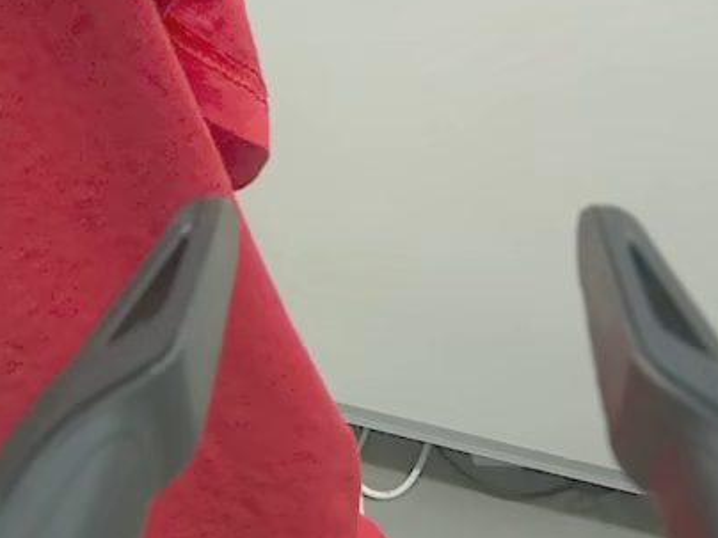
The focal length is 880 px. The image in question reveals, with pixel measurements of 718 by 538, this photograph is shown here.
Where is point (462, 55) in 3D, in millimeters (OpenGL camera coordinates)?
(79, 164, -654)

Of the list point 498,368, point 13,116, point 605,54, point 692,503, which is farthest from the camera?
point 498,368

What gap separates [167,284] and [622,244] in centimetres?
5.0

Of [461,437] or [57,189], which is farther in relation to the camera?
[461,437]

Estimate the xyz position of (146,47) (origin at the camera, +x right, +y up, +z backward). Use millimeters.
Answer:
(-36, 38, -148)

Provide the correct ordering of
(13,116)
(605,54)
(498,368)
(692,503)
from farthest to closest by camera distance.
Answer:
1. (498,368)
2. (605,54)
3. (13,116)
4. (692,503)

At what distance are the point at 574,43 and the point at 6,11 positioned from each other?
0.542m

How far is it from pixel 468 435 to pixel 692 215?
294 mm

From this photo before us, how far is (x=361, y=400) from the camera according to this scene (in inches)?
32.73

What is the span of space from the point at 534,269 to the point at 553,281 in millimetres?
19

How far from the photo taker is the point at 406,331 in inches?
30.80

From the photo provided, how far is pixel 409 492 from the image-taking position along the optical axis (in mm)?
861

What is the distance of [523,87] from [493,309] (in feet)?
0.651

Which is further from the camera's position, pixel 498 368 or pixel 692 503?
pixel 498 368

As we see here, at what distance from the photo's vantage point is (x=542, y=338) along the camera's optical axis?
746 mm

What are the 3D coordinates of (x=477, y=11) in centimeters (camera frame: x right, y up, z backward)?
(8.8, 19.3, -63.5)

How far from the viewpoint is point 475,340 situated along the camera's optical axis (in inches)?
30.19

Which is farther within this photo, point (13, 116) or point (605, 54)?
point (605, 54)

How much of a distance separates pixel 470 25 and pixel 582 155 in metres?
0.133

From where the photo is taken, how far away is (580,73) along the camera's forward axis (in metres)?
0.634

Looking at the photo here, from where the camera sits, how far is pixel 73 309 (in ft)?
0.530

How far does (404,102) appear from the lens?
27.00 inches

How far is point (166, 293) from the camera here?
3.78 inches
